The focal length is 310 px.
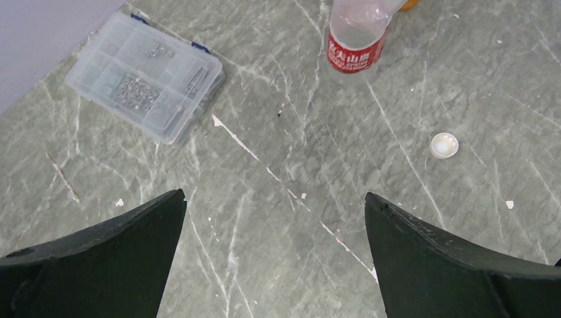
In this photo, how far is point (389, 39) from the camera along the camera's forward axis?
434 millimetres

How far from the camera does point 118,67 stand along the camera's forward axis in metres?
0.447

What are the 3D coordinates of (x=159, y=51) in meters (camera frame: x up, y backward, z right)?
(0.151, -0.437, -0.169)

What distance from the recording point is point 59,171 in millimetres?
467

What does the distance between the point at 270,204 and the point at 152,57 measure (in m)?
0.264

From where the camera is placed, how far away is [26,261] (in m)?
0.064

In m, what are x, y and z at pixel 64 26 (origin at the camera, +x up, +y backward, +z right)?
(0.209, -0.495, -0.342)

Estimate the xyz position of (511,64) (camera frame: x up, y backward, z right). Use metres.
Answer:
(0.123, -0.397, 0.303)

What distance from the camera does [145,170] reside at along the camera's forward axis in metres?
0.445

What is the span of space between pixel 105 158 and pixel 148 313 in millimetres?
410

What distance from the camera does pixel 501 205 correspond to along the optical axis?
35.7 centimetres

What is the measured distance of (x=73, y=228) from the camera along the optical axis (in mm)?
440

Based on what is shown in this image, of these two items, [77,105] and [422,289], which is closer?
[422,289]

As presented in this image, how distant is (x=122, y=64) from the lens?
44.7 centimetres

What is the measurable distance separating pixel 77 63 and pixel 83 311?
0.482 m

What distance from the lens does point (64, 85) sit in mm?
508

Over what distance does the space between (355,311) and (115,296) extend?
0.327 metres

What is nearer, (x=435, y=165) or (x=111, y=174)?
(x=435, y=165)

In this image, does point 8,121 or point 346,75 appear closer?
point 346,75

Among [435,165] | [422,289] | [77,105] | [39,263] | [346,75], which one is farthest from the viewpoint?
[77,105]

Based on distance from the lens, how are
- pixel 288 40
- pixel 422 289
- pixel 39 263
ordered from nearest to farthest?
pixel 39 263 → pixel 422 289 → pixel 288 40

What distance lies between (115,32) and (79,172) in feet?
0.700

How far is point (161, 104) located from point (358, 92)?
26.6 centimetres
